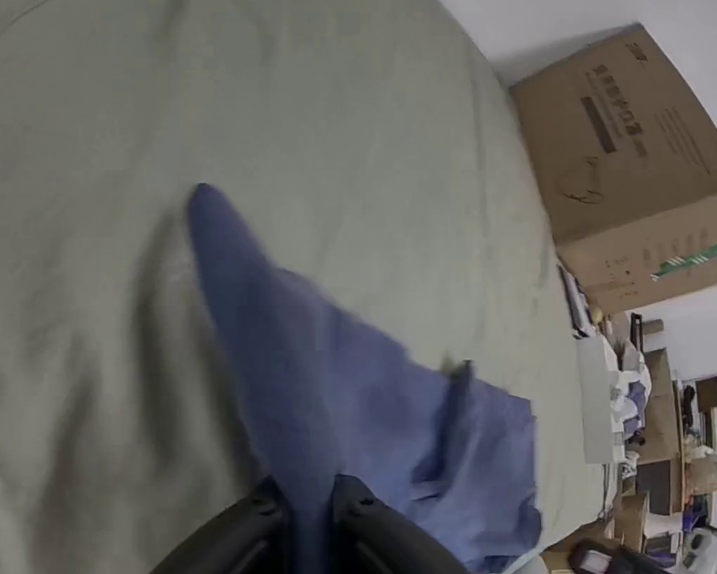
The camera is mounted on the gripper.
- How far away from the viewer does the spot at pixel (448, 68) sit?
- about 653 mm
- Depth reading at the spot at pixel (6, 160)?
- about 130 mm
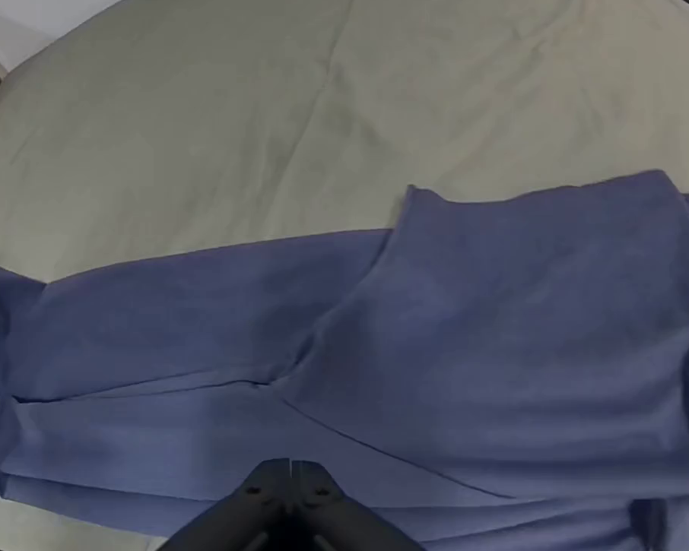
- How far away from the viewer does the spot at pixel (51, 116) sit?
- about 548 mm
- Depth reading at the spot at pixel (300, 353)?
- about 217 mm
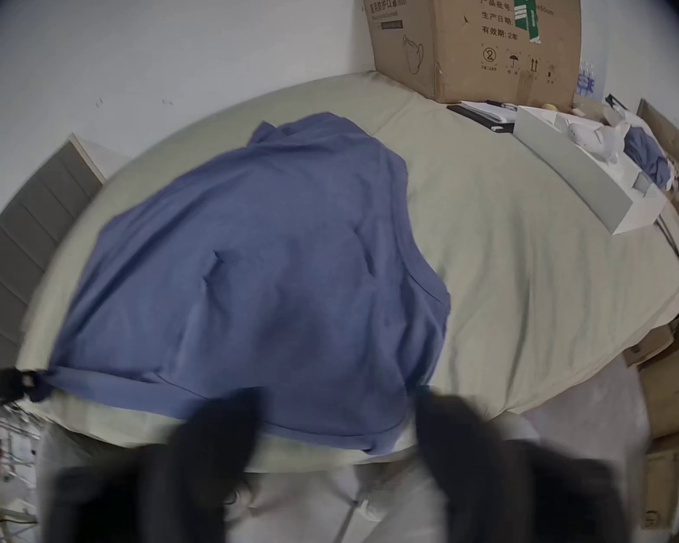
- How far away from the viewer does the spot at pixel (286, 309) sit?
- about 204 mm
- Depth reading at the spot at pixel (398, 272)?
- about 215 mm
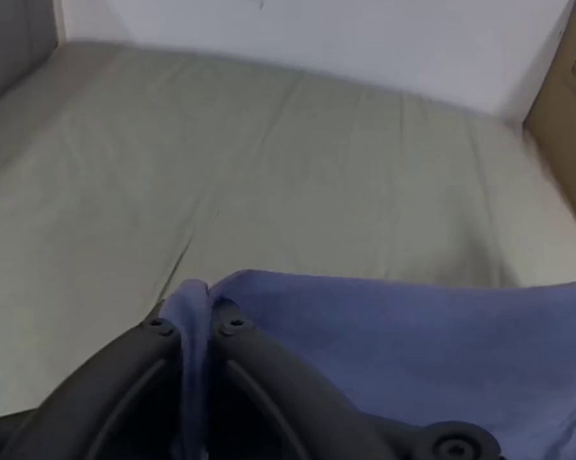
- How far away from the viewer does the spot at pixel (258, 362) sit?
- about 80 mm
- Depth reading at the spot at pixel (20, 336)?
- about 353 mm
